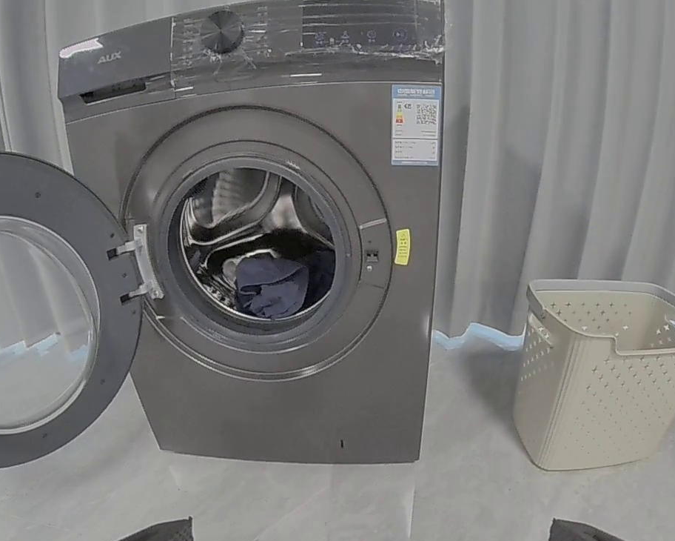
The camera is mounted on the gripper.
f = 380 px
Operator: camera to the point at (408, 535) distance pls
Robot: From the lens, the point at (408, 535) is about 59.1 centimeters away.
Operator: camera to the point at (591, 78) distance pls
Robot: From the lens, the point at (591, 78) is about 94.2 centimeters away.
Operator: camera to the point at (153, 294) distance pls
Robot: From the lens, the point at (153, 294) is about 65.5 centimeters away.
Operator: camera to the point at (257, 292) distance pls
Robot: From the lens, the point at (257, 292) is about 74.3 centimeters away.
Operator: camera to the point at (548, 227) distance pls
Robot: From the lens, the point at (548, 227) is about 109.8 centimeters away.
